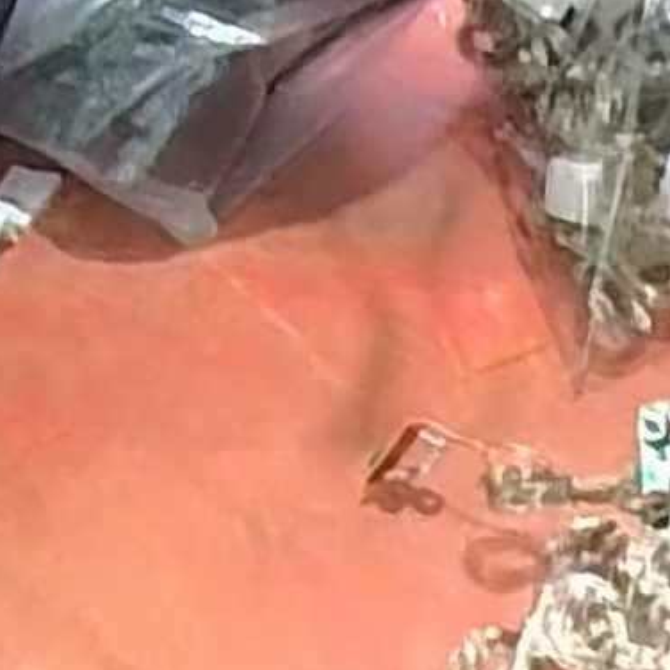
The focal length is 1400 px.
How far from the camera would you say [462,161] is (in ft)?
1.518

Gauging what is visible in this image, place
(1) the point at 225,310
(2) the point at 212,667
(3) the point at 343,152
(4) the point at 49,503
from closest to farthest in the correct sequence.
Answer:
1. (2) the point at 212,667
2. (4) the point at 49,503
3. (1) the point at 225,310
4. (3) the point at 343,152

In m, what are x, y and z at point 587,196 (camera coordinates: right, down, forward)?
(0.072, -0.039, 0.396)

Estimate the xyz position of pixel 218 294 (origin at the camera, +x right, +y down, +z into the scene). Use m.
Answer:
(-0.036, -0.013, 0.433)

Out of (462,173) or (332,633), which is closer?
(332,633)

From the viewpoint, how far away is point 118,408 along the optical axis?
40.8cm

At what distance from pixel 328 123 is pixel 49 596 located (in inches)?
7.33

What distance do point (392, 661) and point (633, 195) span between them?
0.487 ft

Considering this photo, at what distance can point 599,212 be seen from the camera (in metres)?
0.394

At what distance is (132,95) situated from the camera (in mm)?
425

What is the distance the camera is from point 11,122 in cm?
46.5

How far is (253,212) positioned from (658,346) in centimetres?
14.5

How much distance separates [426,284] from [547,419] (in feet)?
0.200

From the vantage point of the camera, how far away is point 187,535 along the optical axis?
1.228ft

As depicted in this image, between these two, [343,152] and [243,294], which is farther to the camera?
[343,152]

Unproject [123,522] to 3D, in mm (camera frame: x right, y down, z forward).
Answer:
(-56, 49, 380)

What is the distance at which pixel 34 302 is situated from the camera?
1.458 feet

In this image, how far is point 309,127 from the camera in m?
0.467

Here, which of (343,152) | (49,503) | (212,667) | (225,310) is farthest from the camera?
(343,152)

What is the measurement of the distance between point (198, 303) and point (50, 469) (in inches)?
2.71

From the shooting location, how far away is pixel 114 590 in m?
0.365

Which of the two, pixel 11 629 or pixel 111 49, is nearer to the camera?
pixel 11 629

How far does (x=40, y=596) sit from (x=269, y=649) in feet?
0.207
